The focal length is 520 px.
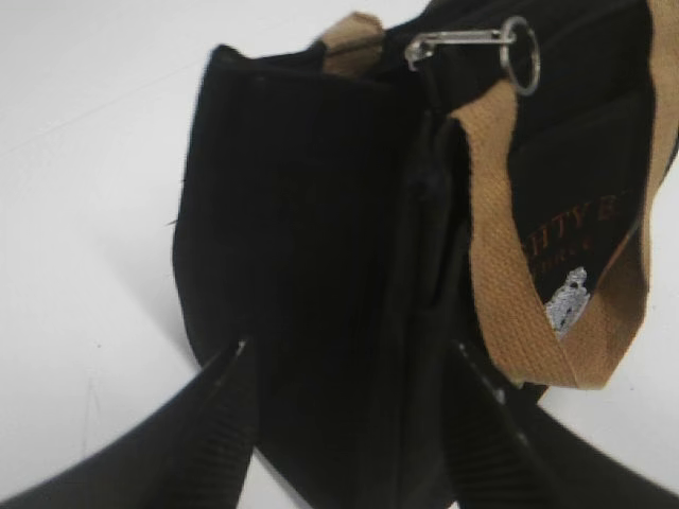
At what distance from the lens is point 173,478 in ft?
0.223

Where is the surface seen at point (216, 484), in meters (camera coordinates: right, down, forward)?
(-0.021, 0.041, 0.088)

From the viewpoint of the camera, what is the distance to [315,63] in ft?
0.598

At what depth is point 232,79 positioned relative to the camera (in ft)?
0.557

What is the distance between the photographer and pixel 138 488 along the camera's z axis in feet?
0.211

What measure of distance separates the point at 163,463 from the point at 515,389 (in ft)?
0.196

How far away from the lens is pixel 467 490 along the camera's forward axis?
99 millimetres

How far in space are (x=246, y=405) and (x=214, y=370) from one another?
1.2 centimetres

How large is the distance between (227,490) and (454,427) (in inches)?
1.80

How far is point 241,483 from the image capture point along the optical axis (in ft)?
0.345

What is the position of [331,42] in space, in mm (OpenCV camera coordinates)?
(-4, -69, 183)

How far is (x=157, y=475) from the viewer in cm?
6.7

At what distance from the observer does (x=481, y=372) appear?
99mm

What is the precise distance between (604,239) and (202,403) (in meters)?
0.205

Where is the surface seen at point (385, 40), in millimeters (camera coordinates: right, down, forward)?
(15, -71, 187)

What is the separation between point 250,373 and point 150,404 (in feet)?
0.498

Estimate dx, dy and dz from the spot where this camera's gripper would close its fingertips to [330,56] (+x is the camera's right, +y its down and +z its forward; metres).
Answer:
(-0.006, -0.097, 0.064)

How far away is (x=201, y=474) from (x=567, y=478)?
0.170 ft

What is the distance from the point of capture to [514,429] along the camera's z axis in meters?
0.081
